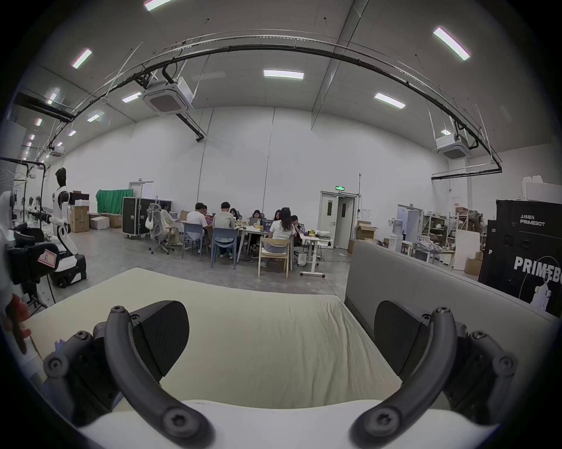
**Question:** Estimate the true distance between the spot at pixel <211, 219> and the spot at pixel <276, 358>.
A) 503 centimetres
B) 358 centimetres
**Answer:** B) 358 centimetres

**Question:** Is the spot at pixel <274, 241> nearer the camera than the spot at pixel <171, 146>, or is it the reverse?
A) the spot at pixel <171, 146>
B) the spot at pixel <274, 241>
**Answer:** B) the spot at pixel <274, 241>

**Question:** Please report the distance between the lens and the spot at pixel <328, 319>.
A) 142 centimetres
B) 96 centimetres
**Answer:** B) 96 centimetres

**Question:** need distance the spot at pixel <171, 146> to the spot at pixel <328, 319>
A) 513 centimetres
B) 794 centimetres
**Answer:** B) 794 centimetres

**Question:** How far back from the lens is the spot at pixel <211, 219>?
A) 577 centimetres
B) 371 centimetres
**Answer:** B) 371 centimetres

